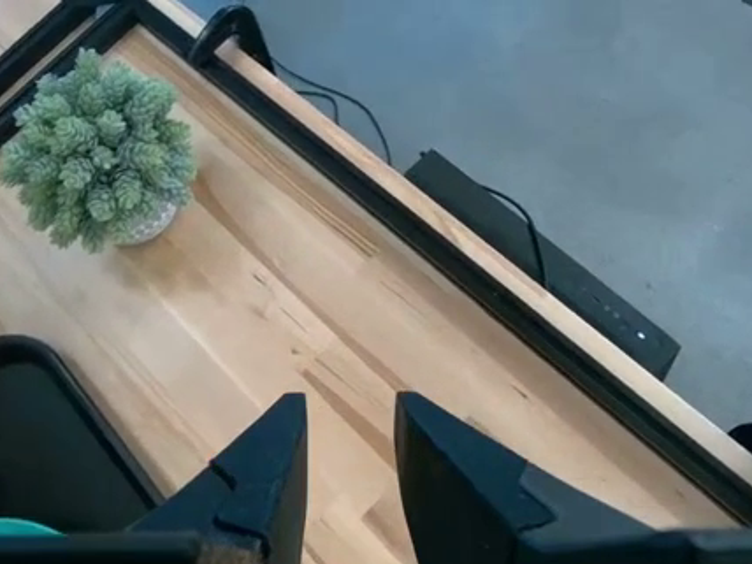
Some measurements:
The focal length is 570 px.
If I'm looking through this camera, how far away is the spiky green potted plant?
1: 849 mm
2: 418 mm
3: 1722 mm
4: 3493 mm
2

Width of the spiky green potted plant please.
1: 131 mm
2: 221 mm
1

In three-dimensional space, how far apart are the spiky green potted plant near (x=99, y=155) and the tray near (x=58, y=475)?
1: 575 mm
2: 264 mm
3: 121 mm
2

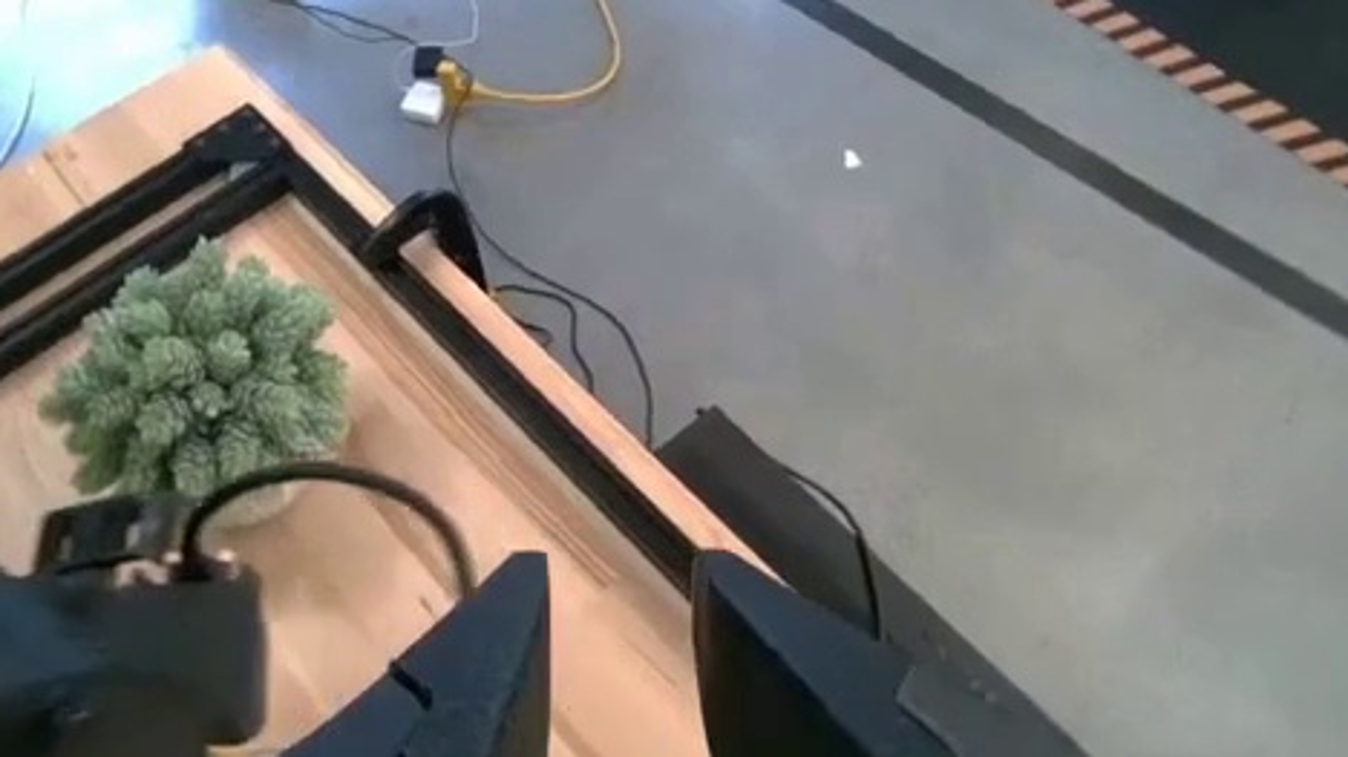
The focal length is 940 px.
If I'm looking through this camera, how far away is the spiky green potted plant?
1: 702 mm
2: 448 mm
2

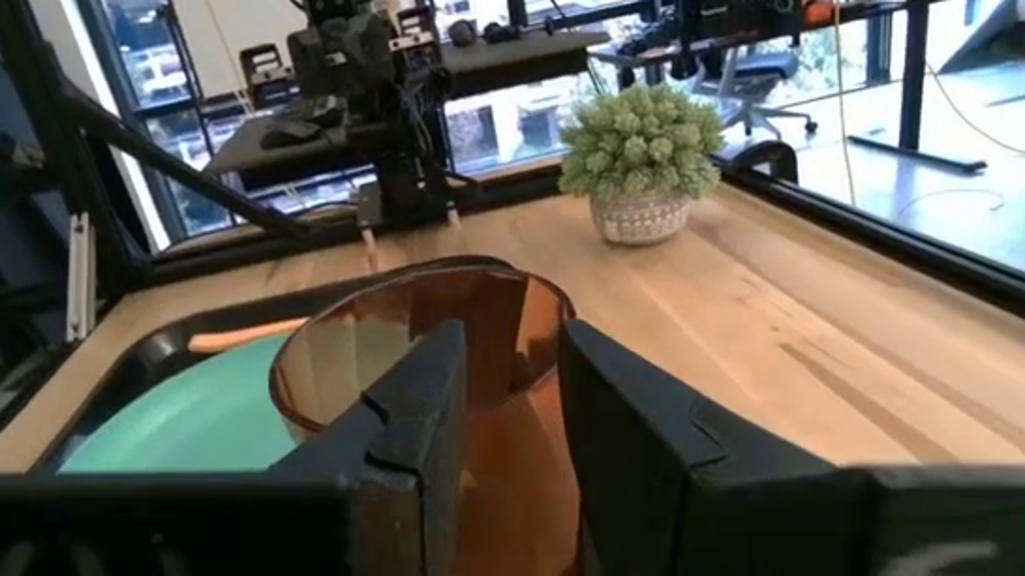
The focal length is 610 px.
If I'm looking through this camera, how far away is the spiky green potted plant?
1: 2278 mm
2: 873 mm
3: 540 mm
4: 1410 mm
3

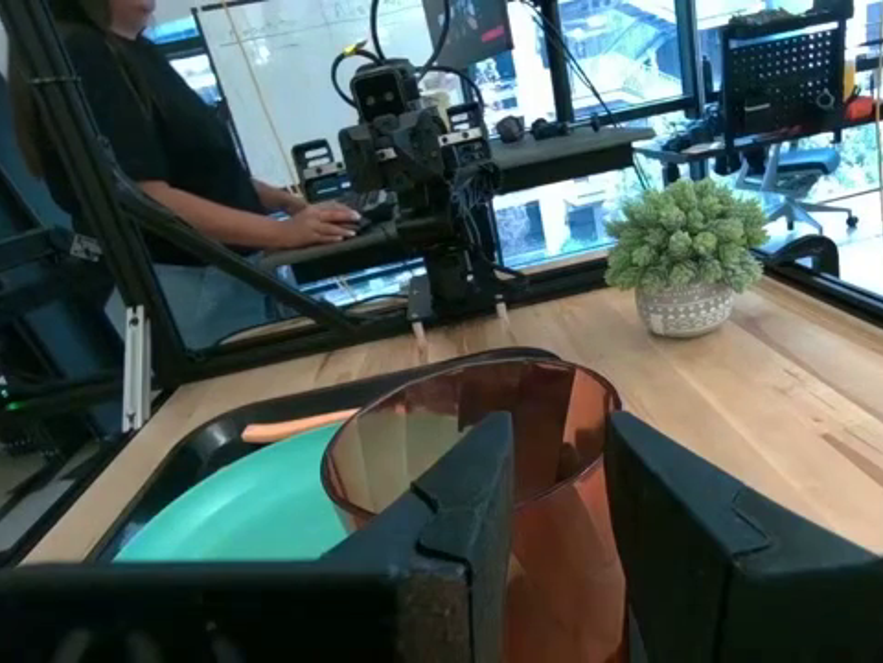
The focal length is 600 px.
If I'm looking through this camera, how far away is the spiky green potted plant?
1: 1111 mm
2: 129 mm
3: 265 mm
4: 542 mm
4

